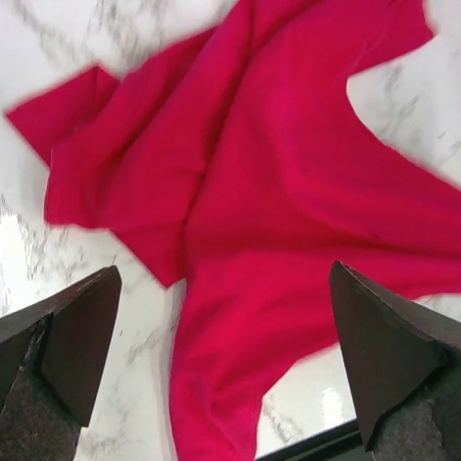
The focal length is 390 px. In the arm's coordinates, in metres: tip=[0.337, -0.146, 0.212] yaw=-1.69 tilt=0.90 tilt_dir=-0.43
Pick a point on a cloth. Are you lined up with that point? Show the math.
Cloth: at (229, 162)
Spot straight below the gripper: (145, 241)
Gap right in the picture ≈ 0.069 m
Gap up in the picture ≈ 0.069 m
Picture right, in the arm's axes = (cos(yaw), sin(yaw)) = (cos(-1.69), sin(-1.69)) = (-0.119, -0.993)
Picture up, in the arm's axes = (-sin(yaw), cos(yaw)) = (0.993, -0.119)
Move = gap right · picture right + gap up · picture up = 0.069 · (-0.119, -0.993) + 0.069 · (0.993, -0.119) = (0.060, -0.077) m
New position = tip + move = (0.337, -0.146) + (0.060, -0.077) = (0.397, -0.223) m
Distance to move = √(0.060² + (-0.077)²) = 0.098 m
Lined up (within 0.02 m)? 0.098 ≥ 0.02, so no
